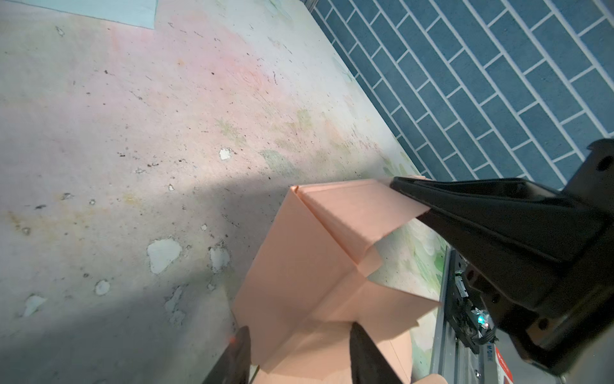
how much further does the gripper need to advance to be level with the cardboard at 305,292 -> 0.006 m
